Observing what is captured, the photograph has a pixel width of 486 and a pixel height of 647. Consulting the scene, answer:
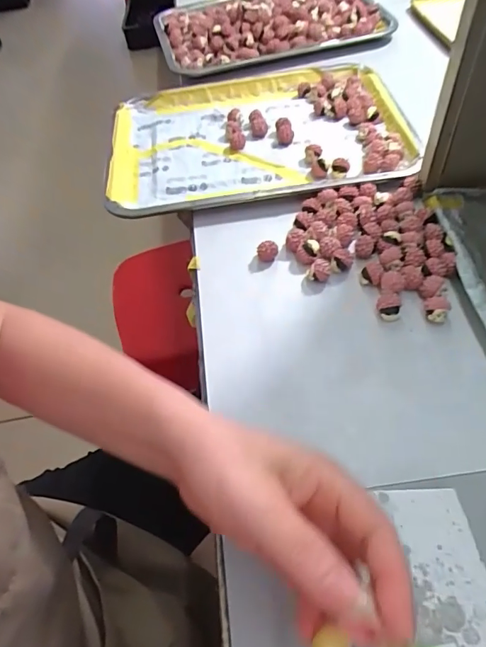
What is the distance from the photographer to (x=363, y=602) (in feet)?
0.59

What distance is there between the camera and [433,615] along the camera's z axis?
0.24 meters

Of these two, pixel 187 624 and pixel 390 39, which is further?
pixel 390 39

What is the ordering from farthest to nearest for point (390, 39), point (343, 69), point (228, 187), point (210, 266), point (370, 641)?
point (390, 39) → point (343, 69) → point (228, 187) → point (210, 266) → point (370, 641)

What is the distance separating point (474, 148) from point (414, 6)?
530mm

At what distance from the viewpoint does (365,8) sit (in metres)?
0.78

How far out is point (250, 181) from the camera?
0.52 metres

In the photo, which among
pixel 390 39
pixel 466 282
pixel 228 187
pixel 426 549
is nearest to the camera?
pixel 426 549

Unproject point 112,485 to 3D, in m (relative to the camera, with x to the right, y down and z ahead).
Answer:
(-0.163, 0.203, 0.556)

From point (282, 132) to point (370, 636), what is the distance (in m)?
0.51

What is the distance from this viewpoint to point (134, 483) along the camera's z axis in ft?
1.83

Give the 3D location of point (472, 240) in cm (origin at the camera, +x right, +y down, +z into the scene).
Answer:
(20.4, -7.4, 39.6)

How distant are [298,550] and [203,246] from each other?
323mm

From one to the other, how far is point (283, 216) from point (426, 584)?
1.121 feet

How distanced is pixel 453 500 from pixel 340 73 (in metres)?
0.58

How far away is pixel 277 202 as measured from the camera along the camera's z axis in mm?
473

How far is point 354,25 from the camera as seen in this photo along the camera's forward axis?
720mm

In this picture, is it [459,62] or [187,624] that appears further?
[187,624]

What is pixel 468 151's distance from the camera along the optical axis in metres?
0.45

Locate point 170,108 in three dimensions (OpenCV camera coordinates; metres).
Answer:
(-0.107, -0.317, 0.655)

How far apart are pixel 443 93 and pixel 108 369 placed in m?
0.38

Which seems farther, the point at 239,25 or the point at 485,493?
the point at 239,25

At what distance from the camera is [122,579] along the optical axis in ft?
1.49
